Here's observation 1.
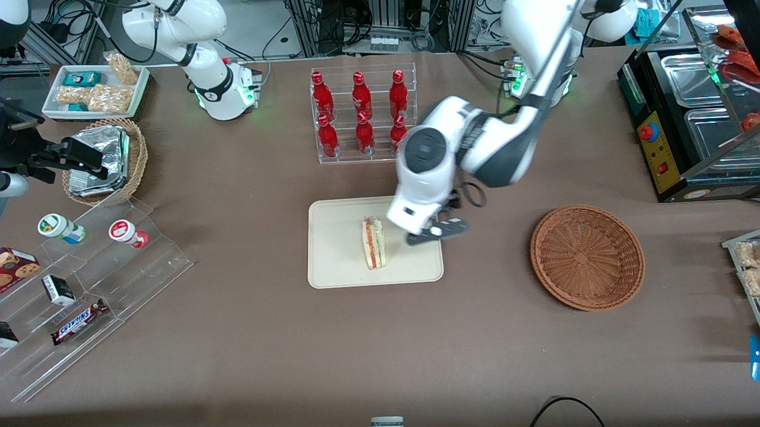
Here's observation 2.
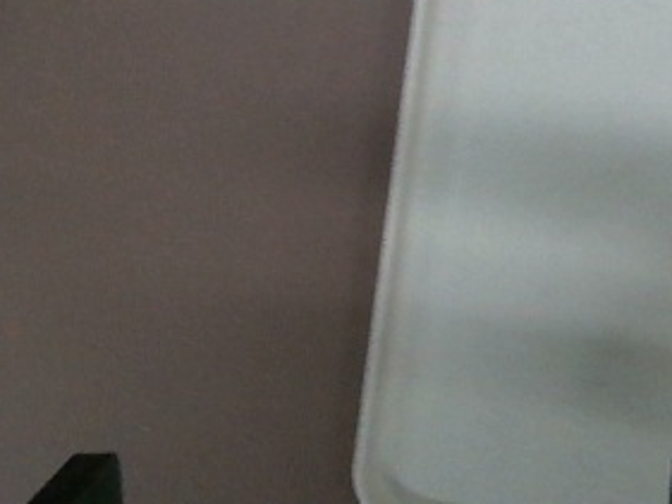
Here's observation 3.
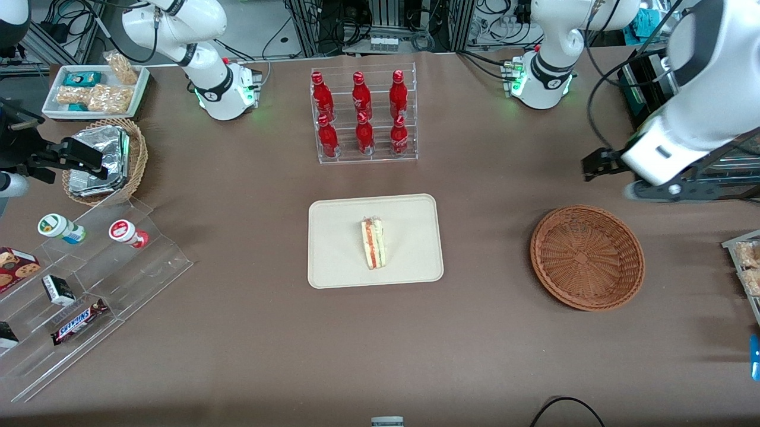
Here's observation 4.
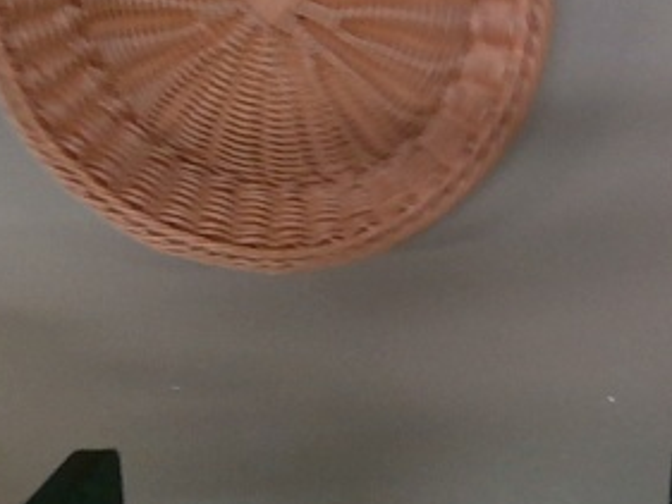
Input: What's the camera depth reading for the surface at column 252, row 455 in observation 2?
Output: 42.6 centimeters
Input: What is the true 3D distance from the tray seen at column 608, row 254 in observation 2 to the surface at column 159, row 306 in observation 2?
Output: 19.1 centimeters
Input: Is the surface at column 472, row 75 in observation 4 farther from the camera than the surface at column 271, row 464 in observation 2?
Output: yes
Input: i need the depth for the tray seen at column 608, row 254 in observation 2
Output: 35.8 centimeters
